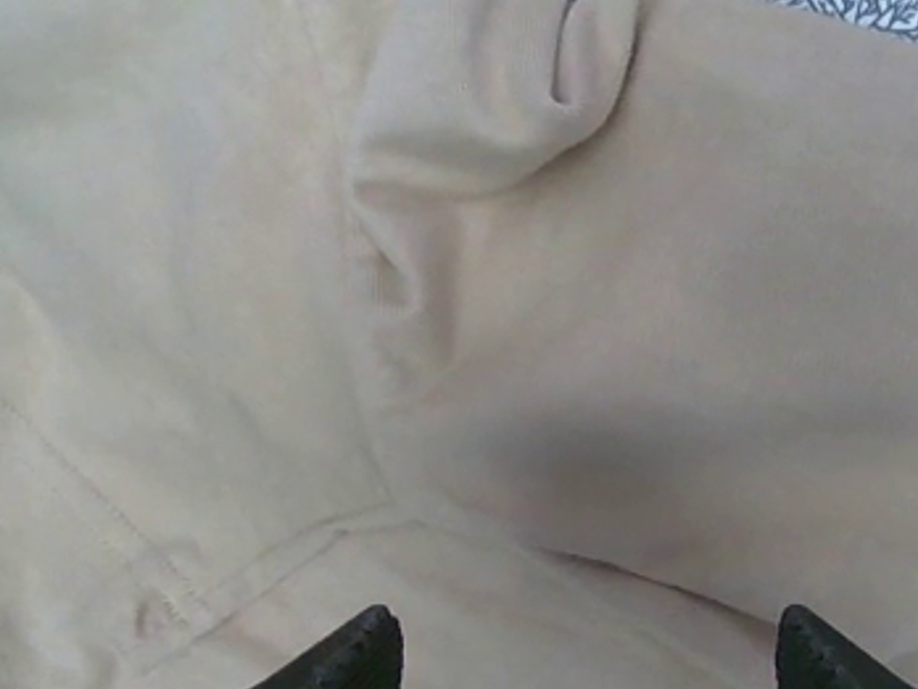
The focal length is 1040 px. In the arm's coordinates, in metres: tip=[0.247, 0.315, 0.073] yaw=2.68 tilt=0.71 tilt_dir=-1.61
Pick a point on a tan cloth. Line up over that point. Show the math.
Tan cloth: at (805, 352)
Going straight down, the gripper lands at: (685, 531)
Offset right in the image ≈ 0.022 m
Offset up in the image ≈ 0.035 m
Image right, in the arm's axes = (cos(yaw), sin(yaw)) = (cos(2.68), sin(2.68)) = (-0.895, 0.445)
Image up, in the arm's axes = (-sin(yaw), cos(yaw)) = (-0.445, -0.895)
Move = offset right · image right + offset up · image up = 0.022 · (-0.895, 0.445) + 0.035 · (-0.445, -0.895) = (-0.035, -0.022) m
New position = tip + move = (0.247, 0.315) + (-0.035, -0.022) = (0.212, 0.293) m
Distance to move = √((-0.035)² + (-0.022)²) = 0.041 m
Lined up already (within 0.02 m)? 0.041 ≥ 0.02, so no
